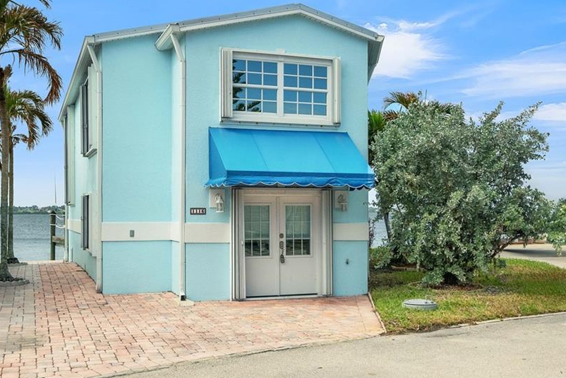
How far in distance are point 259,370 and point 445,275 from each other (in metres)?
7.75

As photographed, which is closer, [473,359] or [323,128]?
[473,359]

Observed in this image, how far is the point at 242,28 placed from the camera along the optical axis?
13357 mm

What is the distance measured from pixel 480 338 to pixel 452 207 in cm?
386

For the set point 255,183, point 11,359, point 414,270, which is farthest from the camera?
point 414,270

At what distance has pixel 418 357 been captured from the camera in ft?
27.0

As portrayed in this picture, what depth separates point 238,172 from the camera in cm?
1200

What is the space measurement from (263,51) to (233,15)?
3.16 ft

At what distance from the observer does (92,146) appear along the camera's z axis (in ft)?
51.3

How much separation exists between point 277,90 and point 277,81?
19 cm

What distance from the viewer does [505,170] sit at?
13478 mm

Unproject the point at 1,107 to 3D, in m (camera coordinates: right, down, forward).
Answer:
(-7.55, -2.18, 16.76)

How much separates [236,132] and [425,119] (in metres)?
4.20

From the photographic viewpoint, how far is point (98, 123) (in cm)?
1365

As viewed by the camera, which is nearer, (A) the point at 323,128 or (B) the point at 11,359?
(B) the point at 11,359

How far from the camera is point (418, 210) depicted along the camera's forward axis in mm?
13801

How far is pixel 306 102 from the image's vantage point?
13772 mm

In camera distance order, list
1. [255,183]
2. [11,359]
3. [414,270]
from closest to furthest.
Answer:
[11,359] → [255,183] → [414,270]

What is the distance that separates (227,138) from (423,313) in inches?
208

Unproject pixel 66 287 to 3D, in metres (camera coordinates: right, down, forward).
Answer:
(-5.23, 2.37, 15.00)

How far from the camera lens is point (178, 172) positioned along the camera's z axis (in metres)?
13.4

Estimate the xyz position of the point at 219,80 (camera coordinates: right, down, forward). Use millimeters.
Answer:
(-1329, -2273, 13122)

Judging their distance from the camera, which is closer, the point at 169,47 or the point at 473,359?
the point at 473,359
